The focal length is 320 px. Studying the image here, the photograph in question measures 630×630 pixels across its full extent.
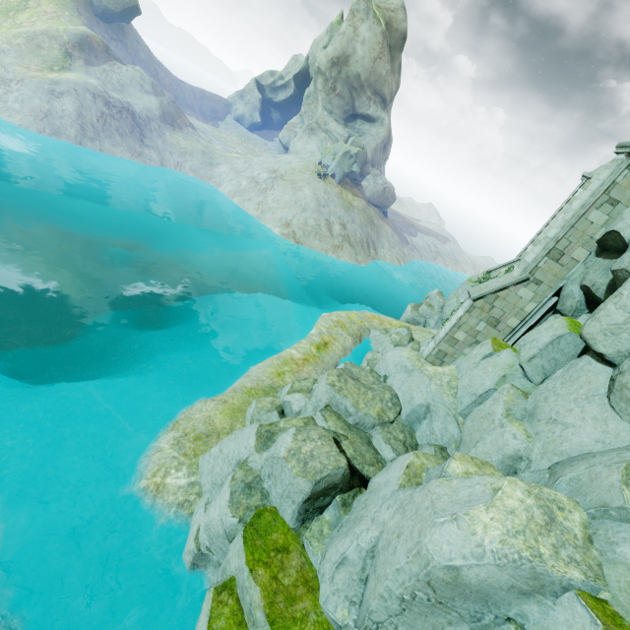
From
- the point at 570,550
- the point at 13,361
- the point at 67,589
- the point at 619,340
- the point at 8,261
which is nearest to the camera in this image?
the point at 570,550

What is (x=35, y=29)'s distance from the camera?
106ft

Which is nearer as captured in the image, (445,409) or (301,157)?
(445,409)

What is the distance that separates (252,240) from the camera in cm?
3447

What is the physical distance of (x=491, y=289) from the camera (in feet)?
41.3

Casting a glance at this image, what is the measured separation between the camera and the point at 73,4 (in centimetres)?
4066

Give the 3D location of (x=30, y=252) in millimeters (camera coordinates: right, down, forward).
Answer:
(-22547, -4945, 24922)

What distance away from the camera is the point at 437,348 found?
14328 millimetres

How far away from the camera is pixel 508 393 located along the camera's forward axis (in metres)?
9.39

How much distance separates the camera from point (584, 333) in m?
8.24

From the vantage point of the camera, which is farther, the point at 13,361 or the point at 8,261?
the point at 8,261

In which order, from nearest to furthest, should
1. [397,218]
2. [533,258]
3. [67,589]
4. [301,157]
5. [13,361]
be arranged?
1. [67,589]
2. [533,258]
3. [13,361]
4. [301,157]
5. [397,218]

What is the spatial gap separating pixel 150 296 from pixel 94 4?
4746 cm

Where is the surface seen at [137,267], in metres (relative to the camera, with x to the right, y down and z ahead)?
(-15.27, -4.10, 27.08)

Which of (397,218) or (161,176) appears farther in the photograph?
(397,218)

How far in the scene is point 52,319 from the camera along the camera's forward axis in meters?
22.4

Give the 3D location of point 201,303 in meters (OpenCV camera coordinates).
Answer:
(-8.66, -0.86, 23.98)

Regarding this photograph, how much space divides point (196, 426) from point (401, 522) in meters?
8.96

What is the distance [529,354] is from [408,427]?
4.90m

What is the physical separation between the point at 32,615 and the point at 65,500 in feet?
8.75

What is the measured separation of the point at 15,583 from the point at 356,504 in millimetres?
9007

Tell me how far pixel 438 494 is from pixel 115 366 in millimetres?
16617

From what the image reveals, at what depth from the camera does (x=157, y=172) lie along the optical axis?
115ft
